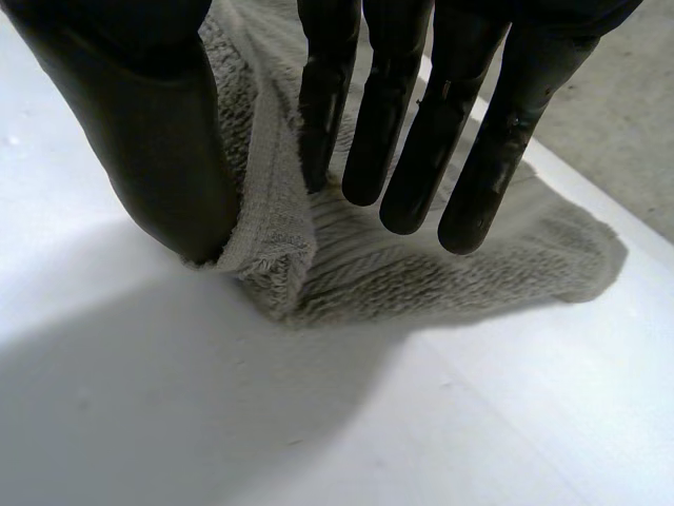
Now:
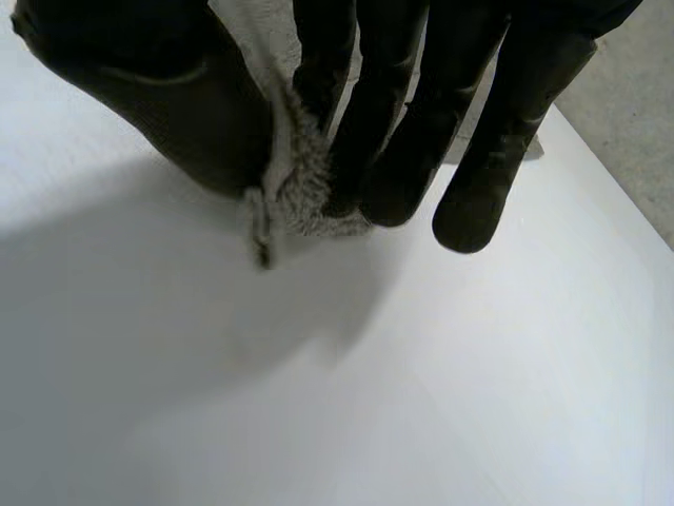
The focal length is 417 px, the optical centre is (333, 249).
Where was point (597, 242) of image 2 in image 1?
out of view
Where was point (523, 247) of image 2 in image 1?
[650, 346]
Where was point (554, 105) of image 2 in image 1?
[588, 181]
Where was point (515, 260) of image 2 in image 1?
[652, 365]
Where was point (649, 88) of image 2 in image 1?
out of view
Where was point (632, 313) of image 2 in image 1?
out of view
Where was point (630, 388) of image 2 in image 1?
out of view
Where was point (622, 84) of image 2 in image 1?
[654, 153]
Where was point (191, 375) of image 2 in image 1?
out of view
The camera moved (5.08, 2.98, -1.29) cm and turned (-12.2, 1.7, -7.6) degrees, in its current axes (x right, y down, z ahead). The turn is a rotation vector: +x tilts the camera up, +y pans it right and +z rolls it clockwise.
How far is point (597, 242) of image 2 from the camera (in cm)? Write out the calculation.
In image 1: out of view, so can't triangulate
Depth by eye: about 36.9 cm
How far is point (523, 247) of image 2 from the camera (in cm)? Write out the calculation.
In image 1: (650, 346)
Lens distortion: small
Without the rotation = (650, 346) rotated by (12.2, -1.7, 7.6) degrees = (611, 292)
Shift in x = 611 - 523 = 88 px
Pixels from centre = 611 - 333 = 278 px
Depth = (focal length * move right - pixels from centre * move ahead) / shift = (417 * 5.08 - 278 * (-1.29)) / 88 = (2118.36 - (-358.62)) / 88 = 2476.98 / 88 = 28.1 cm
